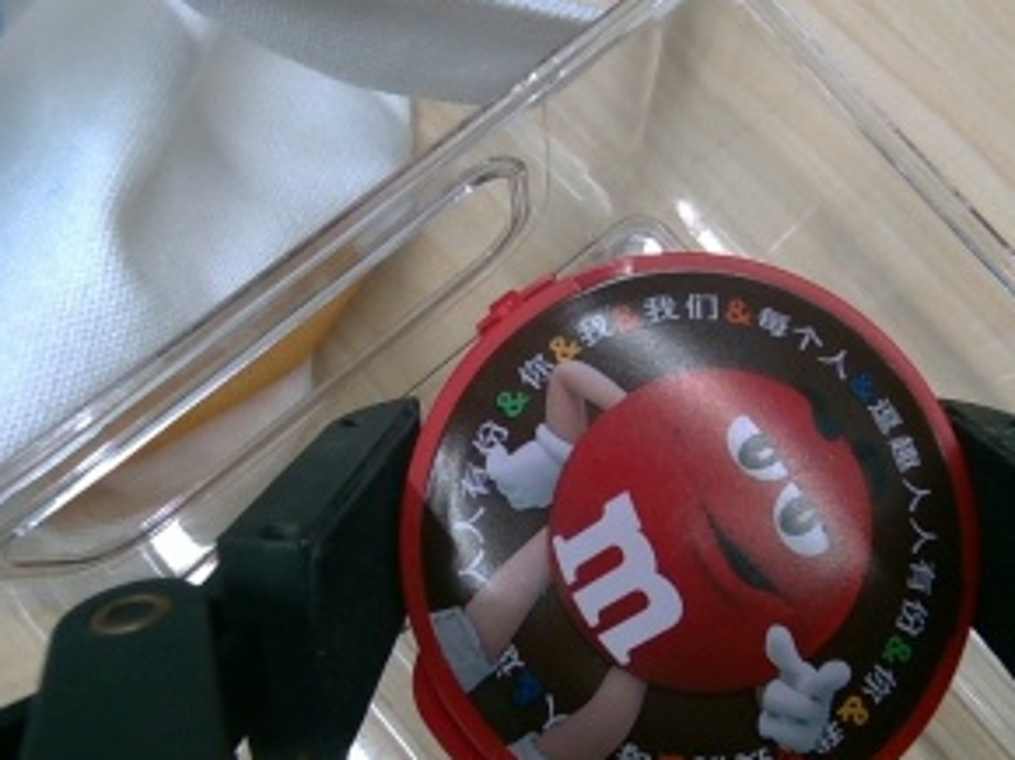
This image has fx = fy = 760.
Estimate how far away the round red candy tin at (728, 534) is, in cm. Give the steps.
Actual size ≈ 5.8 cm
Edge pixels: (404, 534), (974, 534)
Size in pixels = 974 − 404 = 570 px
Distance from the camera = focal length × actual size ÷ size in pixels = 760 × 5.8 ÷ 570 = 7.7 cm
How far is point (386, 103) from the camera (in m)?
0.152
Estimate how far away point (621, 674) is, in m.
0.075
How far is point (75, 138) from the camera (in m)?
0.101
